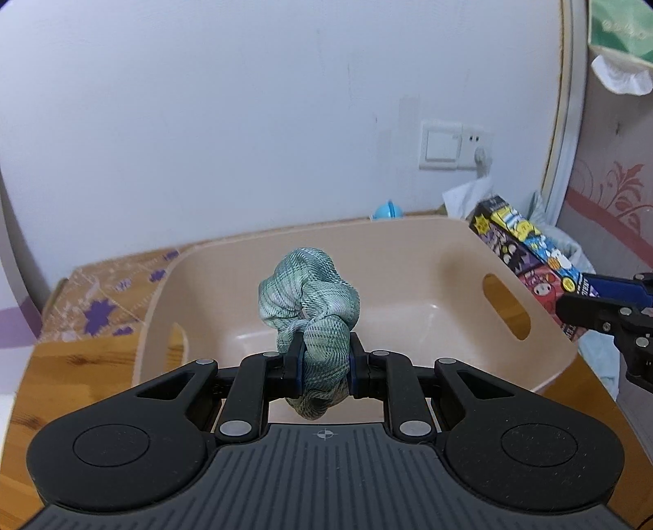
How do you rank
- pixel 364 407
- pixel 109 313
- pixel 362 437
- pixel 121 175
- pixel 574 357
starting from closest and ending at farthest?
pixel 362 437
pixel 574 357
pixel 364 407
pixel 109 313
pixel 121 175

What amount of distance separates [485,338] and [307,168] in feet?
1.183

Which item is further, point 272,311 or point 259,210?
point 259,210

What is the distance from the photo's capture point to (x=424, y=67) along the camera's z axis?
0.411 m

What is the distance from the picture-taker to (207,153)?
1.369 ft

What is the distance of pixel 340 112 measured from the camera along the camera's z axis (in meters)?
0.432

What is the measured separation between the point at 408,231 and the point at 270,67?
308 mm

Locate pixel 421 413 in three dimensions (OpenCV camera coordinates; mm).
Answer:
(23, 36, 66)

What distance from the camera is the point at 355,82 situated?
0.408m

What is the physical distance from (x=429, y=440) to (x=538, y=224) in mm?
720

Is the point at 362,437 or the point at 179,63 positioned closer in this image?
the point at 362,437

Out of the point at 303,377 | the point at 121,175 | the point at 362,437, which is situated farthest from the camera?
the point at 121,175

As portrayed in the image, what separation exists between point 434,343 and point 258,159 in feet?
1.182

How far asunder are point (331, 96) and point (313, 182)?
0.147m

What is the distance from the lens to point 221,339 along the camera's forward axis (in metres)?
0.304

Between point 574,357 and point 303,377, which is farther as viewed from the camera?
point 574,357

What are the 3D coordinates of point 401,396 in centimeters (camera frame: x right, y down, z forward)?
(2.0, 3.5, 7.4)

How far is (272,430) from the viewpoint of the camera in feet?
0.197

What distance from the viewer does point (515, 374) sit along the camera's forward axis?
0.221 metres

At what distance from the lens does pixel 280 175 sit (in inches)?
18.49

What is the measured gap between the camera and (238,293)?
292mm

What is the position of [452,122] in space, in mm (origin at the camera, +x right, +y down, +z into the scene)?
(230, -261, 480)

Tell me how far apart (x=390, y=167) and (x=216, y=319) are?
0.382 metres
